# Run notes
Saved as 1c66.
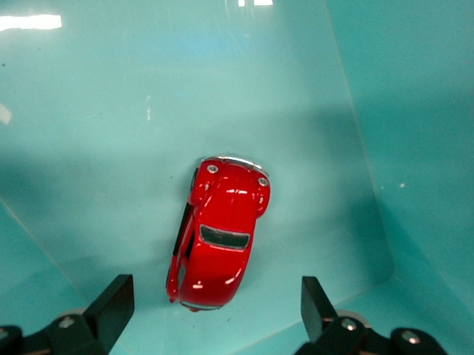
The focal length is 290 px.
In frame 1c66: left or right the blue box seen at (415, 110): Right
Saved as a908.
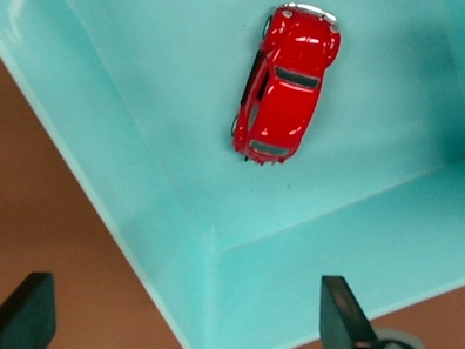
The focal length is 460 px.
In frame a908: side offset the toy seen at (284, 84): 5 cm to the right
